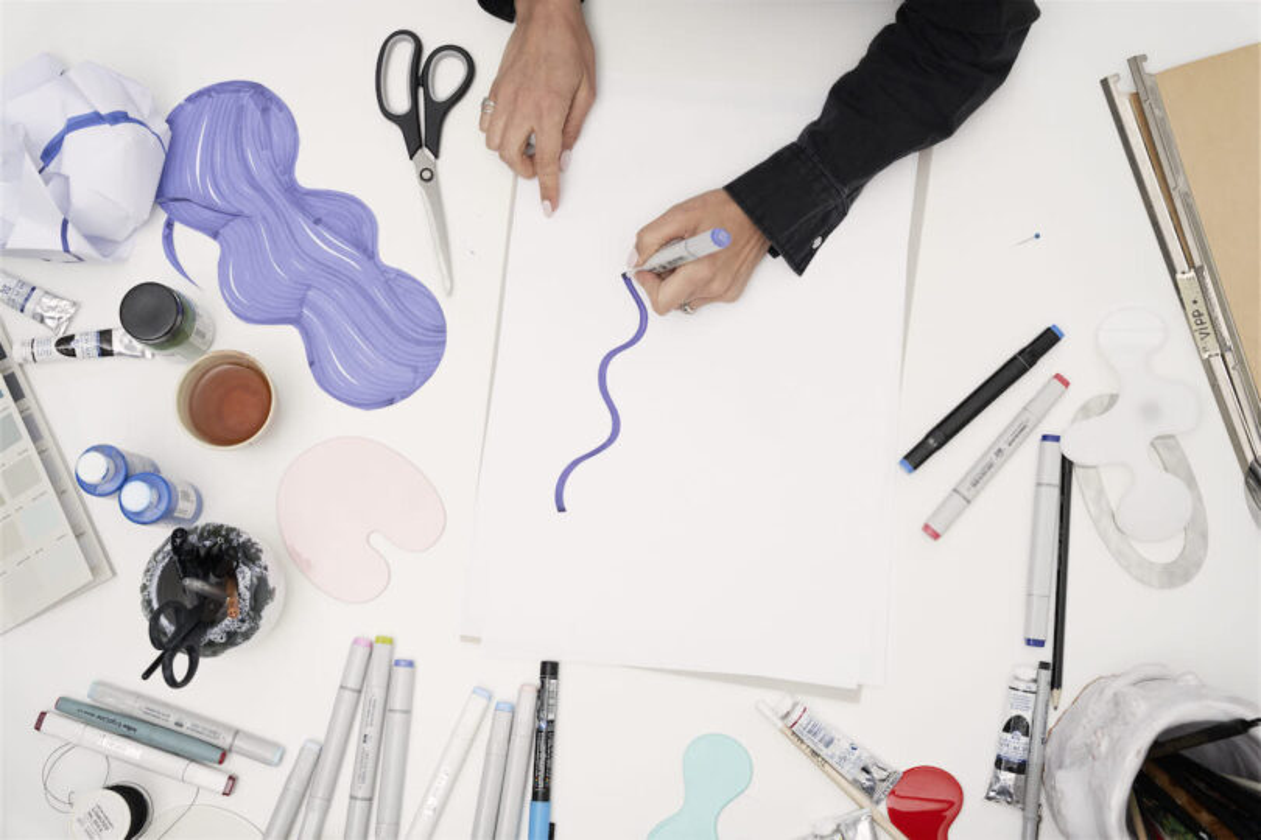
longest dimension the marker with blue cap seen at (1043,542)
15cm.
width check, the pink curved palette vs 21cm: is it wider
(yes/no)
No.
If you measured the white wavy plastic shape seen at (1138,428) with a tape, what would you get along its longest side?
17cm.
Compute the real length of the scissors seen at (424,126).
20cm.
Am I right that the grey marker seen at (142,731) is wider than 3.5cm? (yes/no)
No.
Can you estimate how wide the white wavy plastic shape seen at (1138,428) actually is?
10cm.
